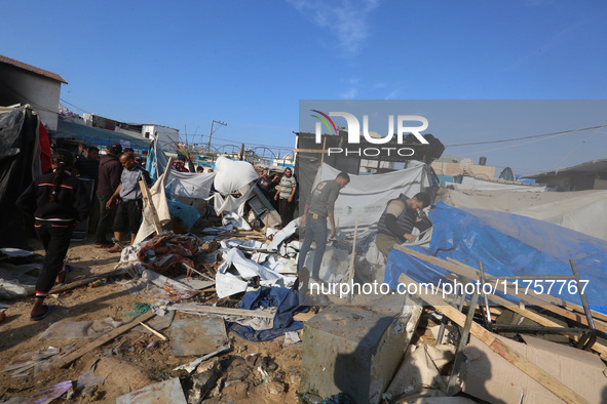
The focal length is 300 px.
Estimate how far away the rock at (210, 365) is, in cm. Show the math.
Edges: (196, 371), (221, 366)
True size ≈ 21.7 cm
Apparent size = sqrt((221 - 196)^2 + (371 - 366)^2) = 25 px
Distance = focal length * true size / apparent size = 300 * 21.7 / 25 = 260.4 cm
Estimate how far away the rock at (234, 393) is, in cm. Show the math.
Edges: (222, 390), (248, 390)
True size ≈ 19.9 cm
Apparent size = 248 - 222 = 26 px
Distance = focal length * true size / apparent size = 300 * 19.9 / 26 = 229.6 cm
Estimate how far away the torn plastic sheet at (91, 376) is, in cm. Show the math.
Edges: (76, 383), (100, 360)
True size ≈ 25.2 cm
Apparent size = sqrt((100 - 76)^2 + (383 - 360)^2) = 33 px
Distance = focal length * true size / apparent size = 300 * 25.2 / 33 = 229.1 cm
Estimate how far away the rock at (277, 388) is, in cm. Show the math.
Edges: (267, 387), (285, 387)
True size ≈ 15.0 cm
Apparent size = 285 - 267 = 18 px
Distance = focal length * true size / apparent size = 300 * 15.0 / 18 = 250.0 cm
